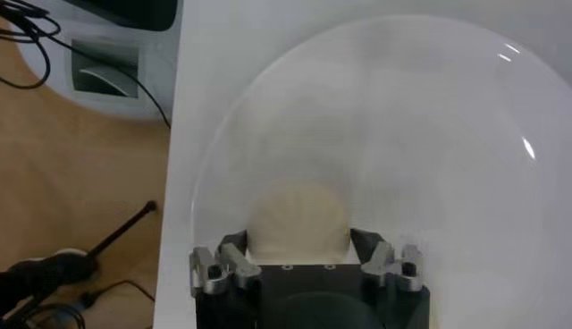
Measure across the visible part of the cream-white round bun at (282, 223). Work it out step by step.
Real size ~ 8.0 cm
Opposite edges: (247, 224), (347, 222)
Apparent size = sqrt((347 - 247)**2 + (224 - 222)**2) = 100 px
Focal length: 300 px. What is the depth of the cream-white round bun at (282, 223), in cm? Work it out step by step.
Distance from the camera = focal length * real size / apparent size = 300 * 8.0 / 100 = 24.0 cm
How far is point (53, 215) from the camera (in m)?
0.997
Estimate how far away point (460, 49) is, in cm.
21.2
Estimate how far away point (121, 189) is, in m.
0.985
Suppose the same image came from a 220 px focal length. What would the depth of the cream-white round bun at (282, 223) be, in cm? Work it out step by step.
Distance from the camera = focal length * real size / apparent size = 220 * 8.0 / 100 = 17.6 cm
